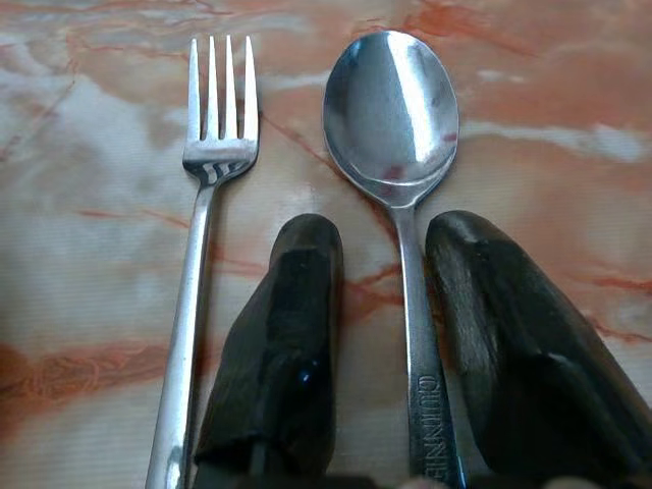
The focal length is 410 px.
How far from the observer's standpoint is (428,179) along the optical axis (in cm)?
12.3

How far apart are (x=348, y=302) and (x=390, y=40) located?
8.9 cm

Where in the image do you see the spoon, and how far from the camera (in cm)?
(393, 101), 12.9 cm

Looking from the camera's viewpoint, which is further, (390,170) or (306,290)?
(390,170)

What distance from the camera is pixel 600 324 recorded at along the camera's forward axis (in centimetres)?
9.7

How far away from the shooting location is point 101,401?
91 mm

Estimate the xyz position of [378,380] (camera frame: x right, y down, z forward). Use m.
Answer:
(0.011, 0.030, 0.087)

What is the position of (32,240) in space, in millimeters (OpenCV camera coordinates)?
(-82, 0, 115)

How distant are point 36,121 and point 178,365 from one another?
109 mm

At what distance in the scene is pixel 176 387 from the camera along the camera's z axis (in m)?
0.088

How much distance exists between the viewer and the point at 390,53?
13.3 centimetres

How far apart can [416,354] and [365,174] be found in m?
0.058

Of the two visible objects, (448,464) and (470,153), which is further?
(470,153)

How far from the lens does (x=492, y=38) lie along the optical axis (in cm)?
16.0

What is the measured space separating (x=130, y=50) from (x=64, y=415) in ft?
0.451

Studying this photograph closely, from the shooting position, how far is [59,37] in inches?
6.71

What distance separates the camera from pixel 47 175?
0.420 ft

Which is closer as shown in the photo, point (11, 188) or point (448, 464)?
point (448, 464)
